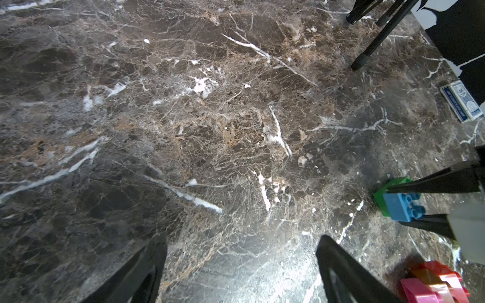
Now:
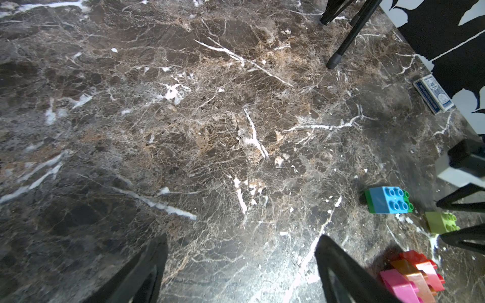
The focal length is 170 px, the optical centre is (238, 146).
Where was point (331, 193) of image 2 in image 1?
[353, 196]
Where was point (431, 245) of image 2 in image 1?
[453, 257]
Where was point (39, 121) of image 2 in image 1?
[77, 107]
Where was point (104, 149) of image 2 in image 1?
[137, 138]
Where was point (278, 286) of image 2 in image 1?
[299, 285]
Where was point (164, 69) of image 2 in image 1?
[193, 62]
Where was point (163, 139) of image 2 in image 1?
[191, 131]
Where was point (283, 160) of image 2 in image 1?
[307, 160]
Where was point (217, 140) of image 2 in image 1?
[243, 135]
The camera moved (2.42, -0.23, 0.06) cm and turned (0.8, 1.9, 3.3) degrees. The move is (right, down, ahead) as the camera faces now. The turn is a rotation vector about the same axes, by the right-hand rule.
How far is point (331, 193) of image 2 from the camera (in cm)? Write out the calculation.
In image 1: (353, 196)
Lens distortion: small
With the camera's turn undone = (353, 196) rotated by (-0.8, -1.9, -3.3) degrees = (348, 191)
Disparity in x = 348 − 331 = 17 px
Pixels from centre = 348 − 238 = 110 px
Depth = (focal length × move right − pixels from centre × move ahead) / disparity = (170 × 2.42 − 110 × 0.06) / 17 = (411.4 − 6.6) / 17 = 404.8 / 17 = 23.8 cm
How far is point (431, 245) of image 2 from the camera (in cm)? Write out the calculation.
In image 1: (453, 257)
Lens distortion: small, but non-square pixels can throw off triangulation
Depth by eye ≈ 27.1 cm
